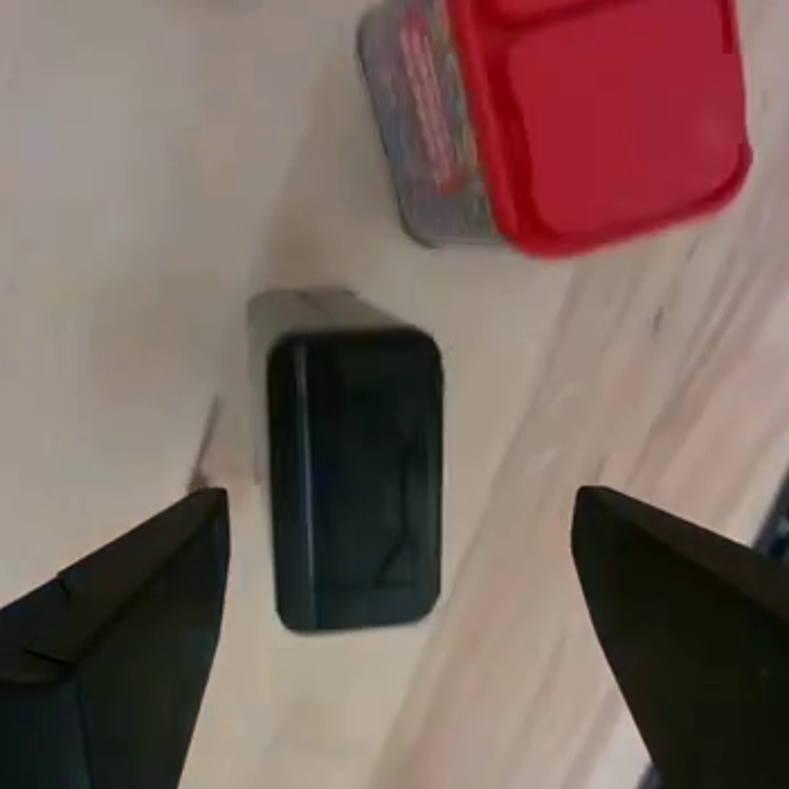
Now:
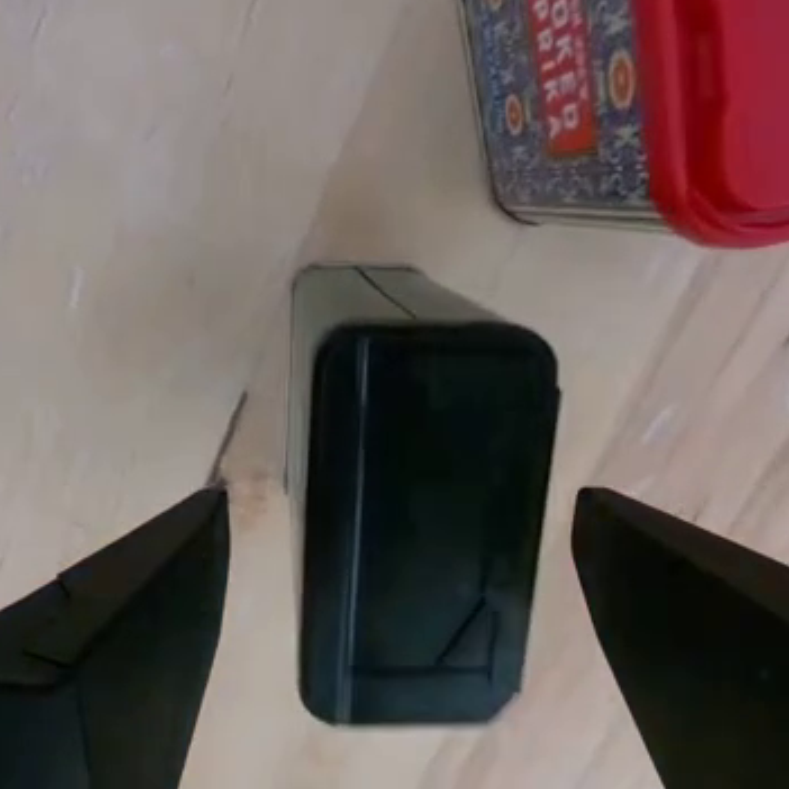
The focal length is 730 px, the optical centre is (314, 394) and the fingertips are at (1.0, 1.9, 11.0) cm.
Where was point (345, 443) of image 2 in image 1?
[291, 422]
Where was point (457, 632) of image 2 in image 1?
[389, 554]
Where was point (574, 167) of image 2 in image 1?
[452, 207]
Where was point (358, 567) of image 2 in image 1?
[311, 511]
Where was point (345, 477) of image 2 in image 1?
[296, 446]
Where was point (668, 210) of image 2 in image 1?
[509, 239]
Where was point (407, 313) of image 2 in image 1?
[332, 322]
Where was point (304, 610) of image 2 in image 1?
[275, 556]
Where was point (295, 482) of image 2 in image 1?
[262, 469]
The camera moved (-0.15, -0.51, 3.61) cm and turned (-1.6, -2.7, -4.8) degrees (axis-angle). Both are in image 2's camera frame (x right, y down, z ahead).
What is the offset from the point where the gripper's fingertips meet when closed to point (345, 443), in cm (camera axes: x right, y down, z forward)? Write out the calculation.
Match in image 1: (291, 422)
Lens distortion: small
With the camera's turn undone = (291, 422) rotated by (1.6, 2.7, 4.8) degrees = (324, 401)
Parallax in y = 401 − 443 = -42 px
Pixels from centre = 401 − 394 = 7 px
Depth = (focal length × move down − pixels from centre × move ahead) ÷ parallax = (730 × (-0.51) − 7 × 3.61) ÷ (-42) = (-372.3 − 25.27) ÷ (-42) = -397.57 ÷ (-42) = 9.5 cm
Right of the camera = (x − centre x) × depth ÷ focal length = (345 − 314) × 9.5 ÷ 730 = 0.4 cm
Down from the camera = (y − centre y) × depth ÷ focal length = (443 − 394) × 9.5 ÷ 730 = 0.6 cm
From the fingertips = (right, down, depth) − fingertips = (0.4, 0.6, 9.5) − (1.0, 1.9, 11.0) = (-0.6, -1.3, -1.5) cm
Between the fingers? maybe
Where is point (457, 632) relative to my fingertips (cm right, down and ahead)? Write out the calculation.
Match in image 1: (389, 554)
Lens distortion: small
With the camera's turn undone = (389, 554) rotated by (1.6, 2.7, 4.8) degrees = (411, 541)
Parallax in y = 541 − 632 = -91 px
Pixels from centre = 541 − 394 = 147 px
Depth = (focal length × move down − pixels from centre × move ahead) ÷ parallax = (730 × (-0.51) − 147 × 3.61) ÷ (-91) = (-372.3 − 530.67) ÷ (-91) = -902.97 ÷ (-91) = 9.9 cm
Right of the camera = (x − centre x) × depth ÷ focal length = (457 − 314) × 9.9 ÷ 730 = 1.9 cm
Down from the camera = (y − centre y) × depth ÷ focal length = (632 − 394) × 9.9 ÷ 730 = 3.2 cm
From the fingertips = (right, down, depth) − fingertips = (1.9, 3.2, 9.9) − (1.0, 1.9, 11.0) = (0.9, 1.3, -1.1) cm
Between the fingers? yes
